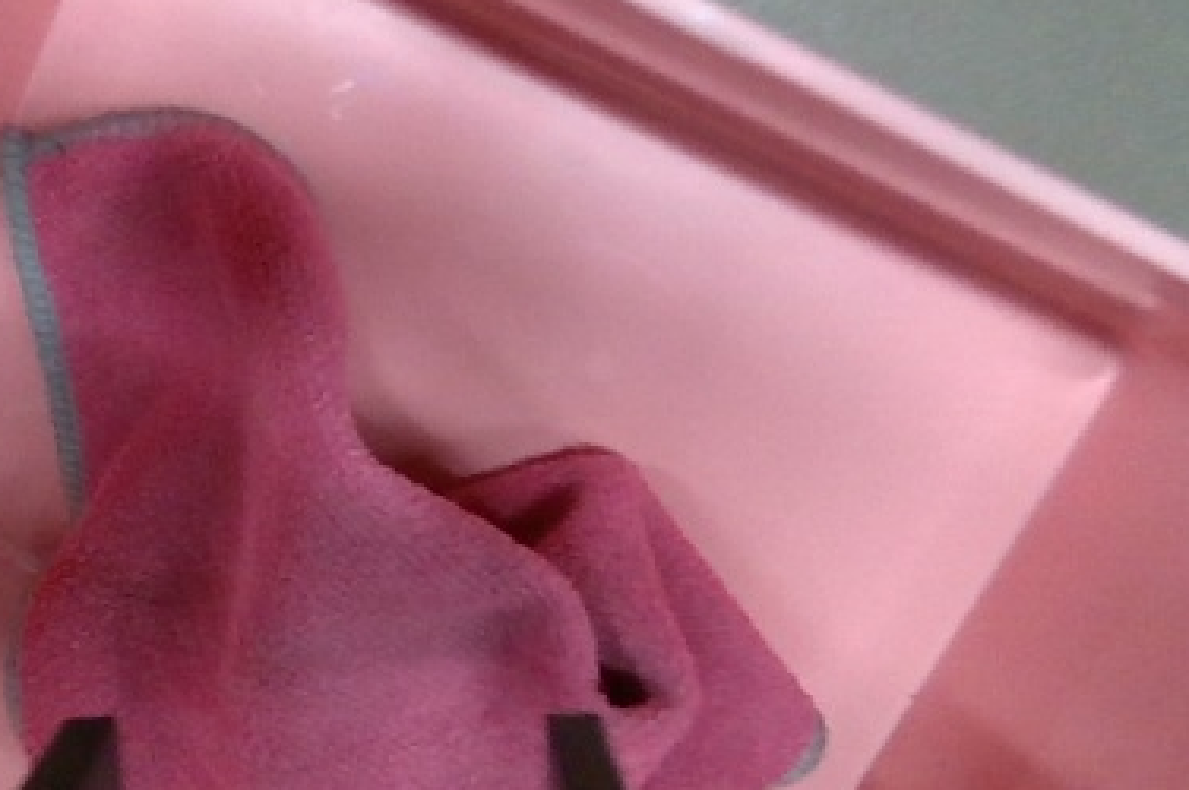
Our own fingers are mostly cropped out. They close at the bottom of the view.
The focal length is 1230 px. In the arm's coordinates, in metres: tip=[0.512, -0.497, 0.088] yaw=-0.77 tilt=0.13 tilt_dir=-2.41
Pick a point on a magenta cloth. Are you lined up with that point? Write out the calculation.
Magenta cloth: pixel (317, 636)
Spot straight below the gripper: (352, 597)
Error right in the image ≈ -0.006 m
Error up in the image ≈ -0.007 m
Image right, in the arm's axes = (cos(yaw), sin(yaw)) = (cos(-0.77), sin(-0.77)) = (0.718, -0.696)
Image up, in the arm's axes = (-sin(yaw), cos(yaw)) = (0.696, 0.718)
Move = error right × image right + error up × image up = -0.006 × (0.718, -0.696) + (-0.007) × (0.696, 0.718) = (-0.009, -0.001) m
Goal = tip + move = (0.512, -0.497) + (-0.009, -0.001) = (0.503, -0.498) m
Length of the move = √((-0.009)² + (-0.001)²) = 0.009 m
Lined up (within 0.02 m)? 0.009 < 0.02, so yes
